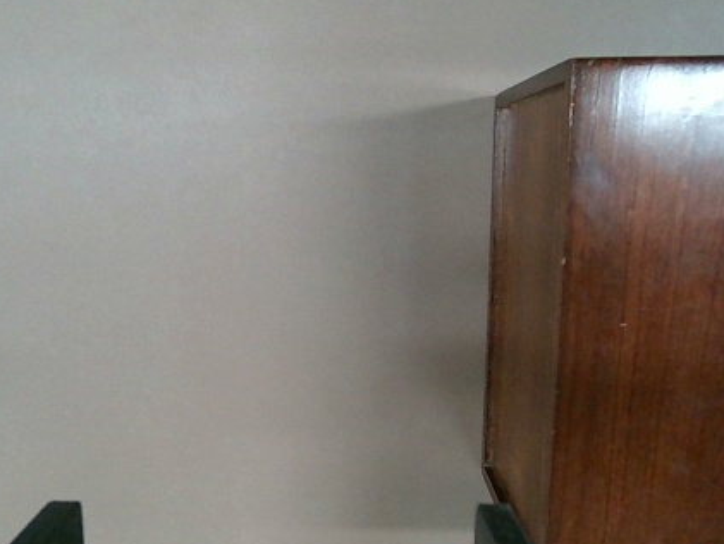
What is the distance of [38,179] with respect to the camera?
595 mm

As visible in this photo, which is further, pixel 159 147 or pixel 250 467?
pixel 250 467

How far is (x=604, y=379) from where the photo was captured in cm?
40.3

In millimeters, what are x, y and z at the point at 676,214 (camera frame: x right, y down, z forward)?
(177, -32, 388)

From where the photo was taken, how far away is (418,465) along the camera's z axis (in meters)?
0.64

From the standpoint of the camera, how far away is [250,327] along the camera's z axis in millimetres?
617

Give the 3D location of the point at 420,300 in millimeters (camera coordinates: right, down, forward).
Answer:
(52, 26, 615)

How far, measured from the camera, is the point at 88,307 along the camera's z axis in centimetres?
61.3

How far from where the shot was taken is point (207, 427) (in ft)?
2.07

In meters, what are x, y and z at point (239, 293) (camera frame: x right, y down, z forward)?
(-0.114, 0.020, 0.613)

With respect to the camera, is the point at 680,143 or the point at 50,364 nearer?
the point at 680,143

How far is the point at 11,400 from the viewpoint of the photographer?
626mm

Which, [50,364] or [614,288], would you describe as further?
[50,364]

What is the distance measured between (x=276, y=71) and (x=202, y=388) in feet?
0.98

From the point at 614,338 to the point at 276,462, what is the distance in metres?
0.36

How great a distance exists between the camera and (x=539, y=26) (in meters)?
0.58

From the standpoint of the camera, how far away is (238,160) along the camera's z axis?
59.4 cm

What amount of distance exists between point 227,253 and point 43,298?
0.600 ft

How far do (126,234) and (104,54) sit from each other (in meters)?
0.16

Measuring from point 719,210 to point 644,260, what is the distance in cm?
4.9

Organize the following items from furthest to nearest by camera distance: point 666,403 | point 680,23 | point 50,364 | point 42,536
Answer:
point 50,364 → point 680,23 → point 666,403 → point 42,536

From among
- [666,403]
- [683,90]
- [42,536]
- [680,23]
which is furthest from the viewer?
[680,23]

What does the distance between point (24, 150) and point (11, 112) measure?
1.39 inches
